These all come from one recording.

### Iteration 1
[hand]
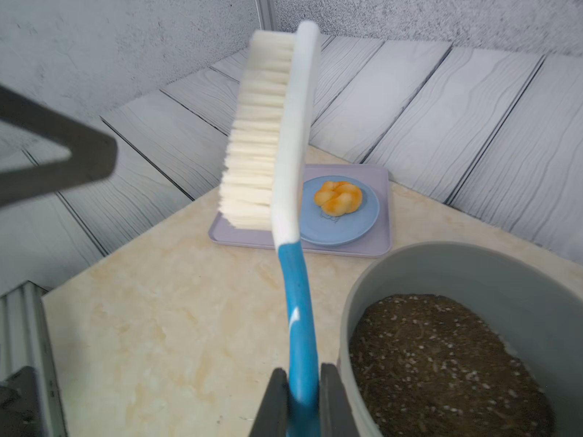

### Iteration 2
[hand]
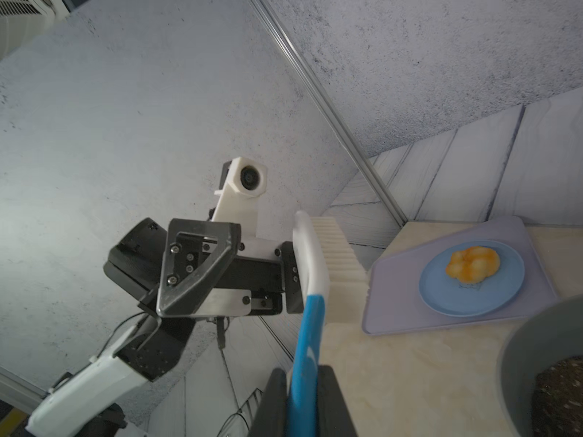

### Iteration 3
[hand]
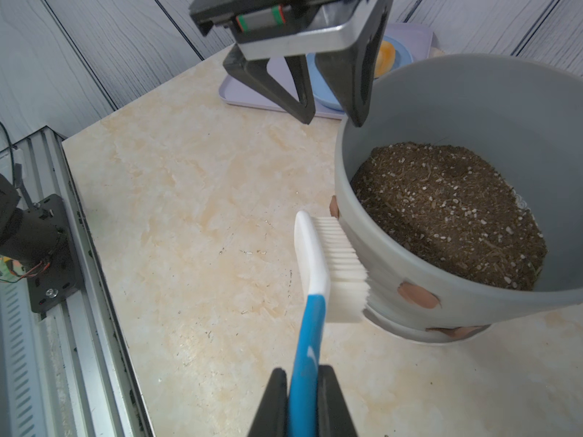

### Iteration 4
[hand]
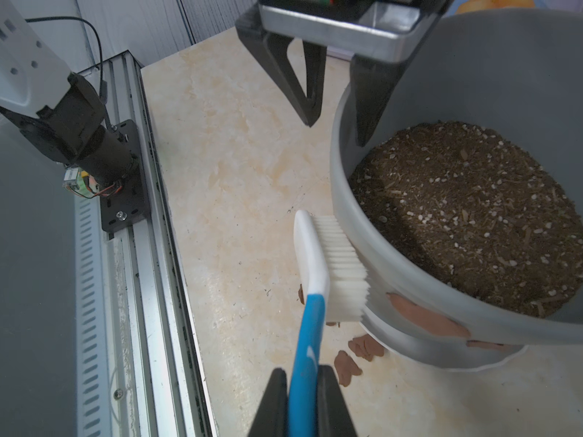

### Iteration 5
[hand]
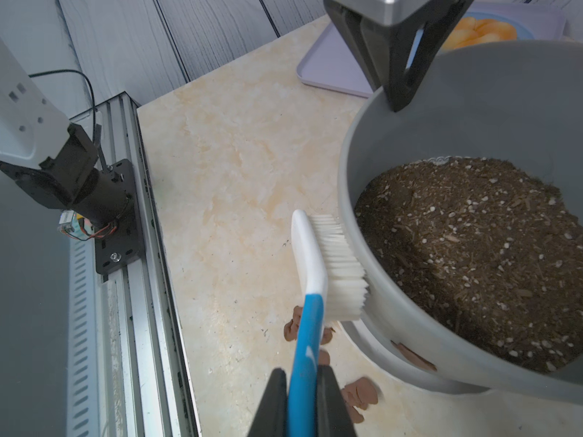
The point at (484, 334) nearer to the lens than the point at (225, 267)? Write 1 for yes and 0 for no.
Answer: 1
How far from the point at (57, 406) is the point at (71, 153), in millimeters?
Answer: Looks like 277 mm.
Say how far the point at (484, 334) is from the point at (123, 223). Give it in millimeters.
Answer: About 451 mm apart.
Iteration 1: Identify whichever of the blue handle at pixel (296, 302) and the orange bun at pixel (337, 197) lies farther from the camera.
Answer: It's the orange bun.
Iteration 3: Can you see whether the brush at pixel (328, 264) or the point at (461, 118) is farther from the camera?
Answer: I think the point at (461, 118).
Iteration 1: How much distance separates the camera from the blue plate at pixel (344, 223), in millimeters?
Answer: It's 484 mm away.
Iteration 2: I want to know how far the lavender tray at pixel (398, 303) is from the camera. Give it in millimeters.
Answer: Looks like 594 mm.
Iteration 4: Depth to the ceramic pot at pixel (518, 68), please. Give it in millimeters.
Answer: Roughly 183 mm.
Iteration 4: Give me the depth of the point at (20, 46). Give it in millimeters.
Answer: It's roughly 247 mm from the lens.
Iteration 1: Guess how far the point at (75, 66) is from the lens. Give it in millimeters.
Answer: The point at (75, 66) sits about 485 mm away.
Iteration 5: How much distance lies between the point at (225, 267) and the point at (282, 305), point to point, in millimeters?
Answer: It comes to 92 mm.
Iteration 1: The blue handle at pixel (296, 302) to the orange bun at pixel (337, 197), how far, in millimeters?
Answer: 432 mm or so.
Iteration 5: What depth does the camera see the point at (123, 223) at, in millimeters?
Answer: 384 mm or so.
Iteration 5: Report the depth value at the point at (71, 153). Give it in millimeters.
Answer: Roughly 294 mm.
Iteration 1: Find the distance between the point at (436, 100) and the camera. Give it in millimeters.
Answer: Roughly 461 mm from the viewpoint.
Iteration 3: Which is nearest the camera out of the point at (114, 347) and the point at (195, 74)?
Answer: The point at (114, 347), I think.
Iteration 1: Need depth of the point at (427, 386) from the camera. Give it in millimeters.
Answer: Around 219 mm.
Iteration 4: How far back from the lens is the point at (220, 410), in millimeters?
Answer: Roughly 247 mm.
